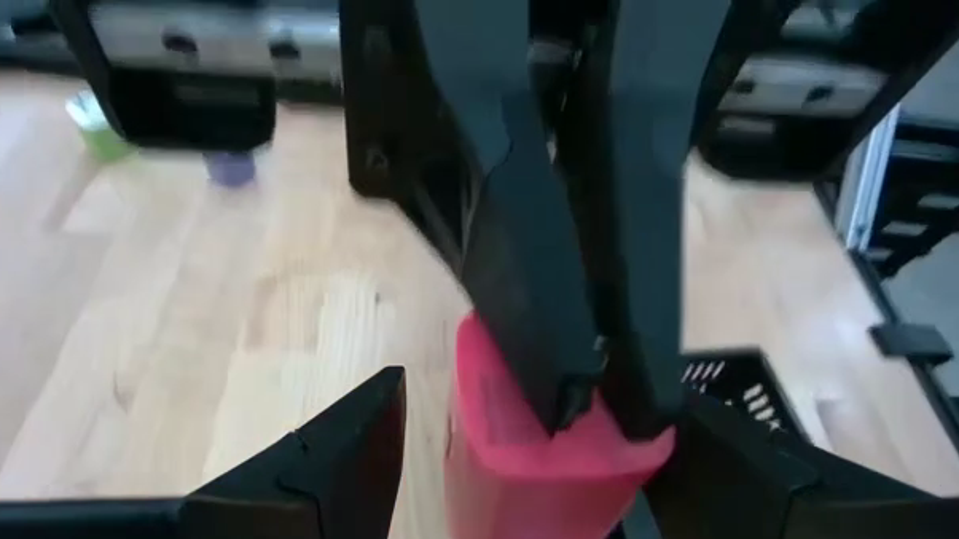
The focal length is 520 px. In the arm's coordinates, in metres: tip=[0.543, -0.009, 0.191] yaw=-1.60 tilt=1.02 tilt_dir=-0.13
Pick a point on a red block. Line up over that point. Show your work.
Red block: pixel (529, 477)
Where the gripper would land: (509, 382)
Offset right in the image ≈ -0.004 m
Offset up in the image ≈ -0.028 m
Image right, in the arm's axes = (cos(yaw), sin(yaw)) = (cos(-1.60), sin(-1.60)) = (-0.029, -1.000)
Image up, in the arm's axes = (-sin(yaw), cos(yaw)) = (1.000, -0.029)
Move = offset right · image right + offset up · image up = -0.004 · (-0.029, -1.000) + (-0.028) · (1.000, -0.029) = (-0.028, 0.005) m
Target = tip + move = (0.543, -0.009) + (-0.028, 0.005) = (0.515, -0.004) m
Length of the move = √((-0.028)² + 0.005²) = 0.028 m
Already lined up (within 0.02 m)? 0.028 ≥ 0.02, so no
